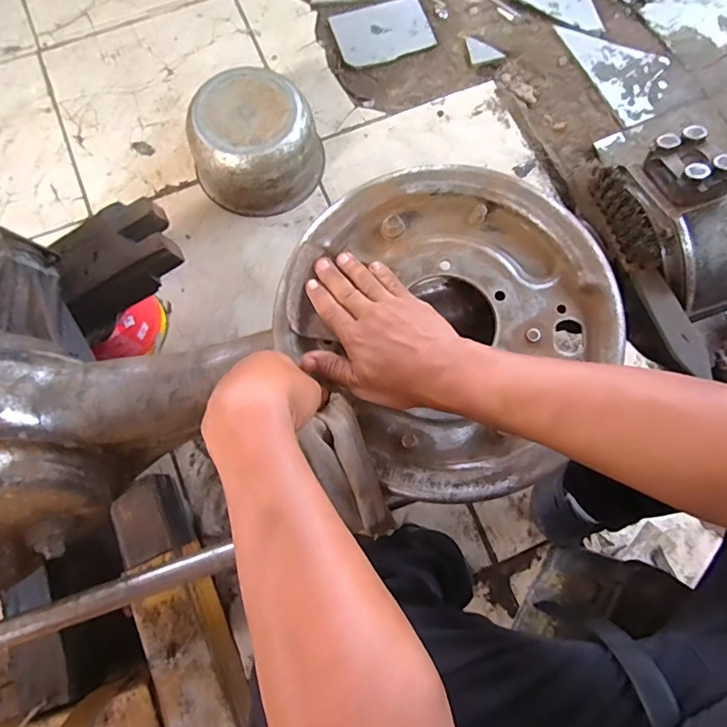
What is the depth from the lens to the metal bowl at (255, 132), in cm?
81.2
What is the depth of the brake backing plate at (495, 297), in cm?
41.4
